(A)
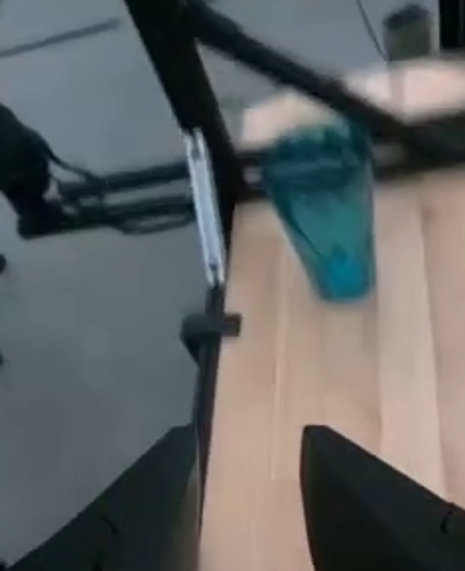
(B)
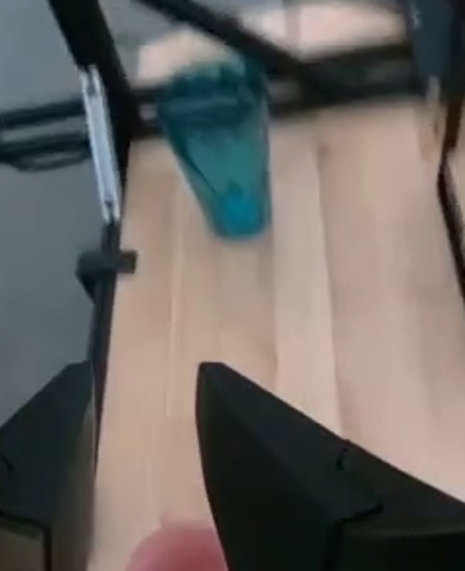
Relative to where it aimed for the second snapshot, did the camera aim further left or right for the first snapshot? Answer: Left.
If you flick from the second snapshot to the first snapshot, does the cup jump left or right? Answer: Right.
